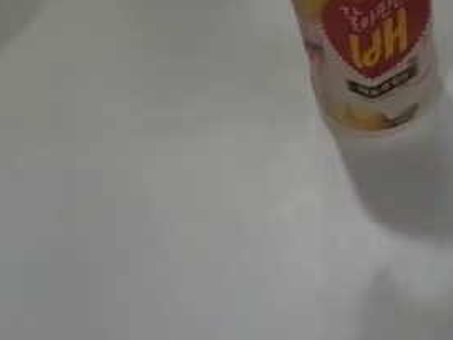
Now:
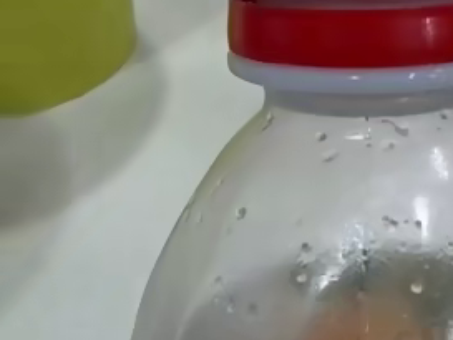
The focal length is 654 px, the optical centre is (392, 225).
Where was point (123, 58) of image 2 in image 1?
out of view
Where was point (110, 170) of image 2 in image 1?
out of view
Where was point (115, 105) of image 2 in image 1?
out of view
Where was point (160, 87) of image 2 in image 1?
out of view
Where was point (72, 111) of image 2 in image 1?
out of view
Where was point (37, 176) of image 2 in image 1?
out of view
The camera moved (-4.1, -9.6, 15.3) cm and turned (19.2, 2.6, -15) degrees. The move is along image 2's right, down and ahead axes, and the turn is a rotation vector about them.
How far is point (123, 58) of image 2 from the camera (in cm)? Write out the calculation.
Same point in image 1: out of view, so can't triangulate
Depth: about 39.8 cm
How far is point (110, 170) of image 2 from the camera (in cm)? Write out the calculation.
Same point in image 1: out of view, so can't triangulate
Depth: about 34.2 cm
